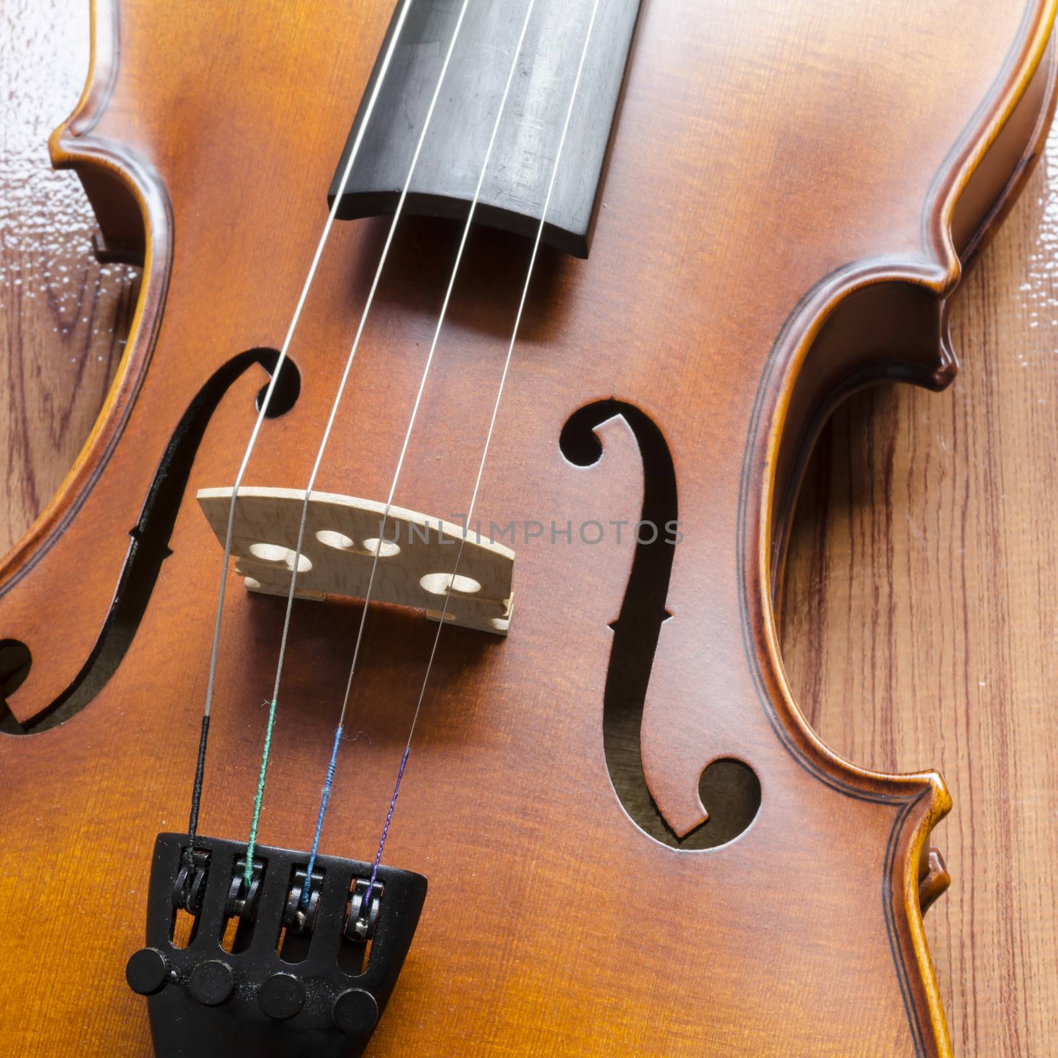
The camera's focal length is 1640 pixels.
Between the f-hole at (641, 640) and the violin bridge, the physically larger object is the f-hole.
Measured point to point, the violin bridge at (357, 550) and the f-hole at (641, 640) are 2.0 in apart.
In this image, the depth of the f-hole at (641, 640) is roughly 10.1 in.
